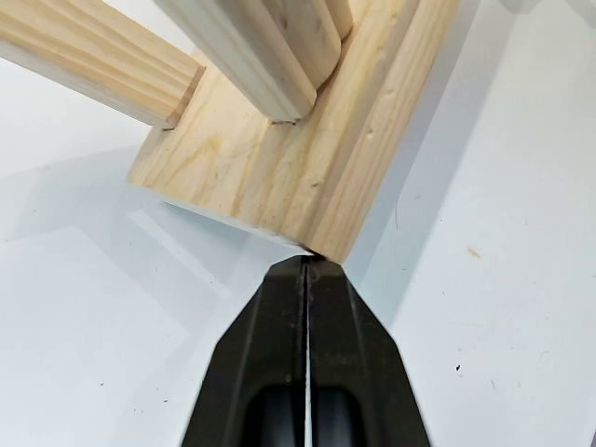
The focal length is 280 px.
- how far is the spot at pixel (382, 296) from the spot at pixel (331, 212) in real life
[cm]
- My estimate is 8.9 cm.
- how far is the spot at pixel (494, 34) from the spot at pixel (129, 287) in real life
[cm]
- My estimate is 28.7 cm.
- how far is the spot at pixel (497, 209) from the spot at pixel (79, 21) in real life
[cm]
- My estimate is 22.5 cm.
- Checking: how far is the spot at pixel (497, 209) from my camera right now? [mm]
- Around 165 mm.
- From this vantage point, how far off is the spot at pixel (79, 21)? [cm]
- Depth: 11.7 cm.
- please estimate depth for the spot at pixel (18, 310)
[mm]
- Roughly 168 mm from the viewpoint.
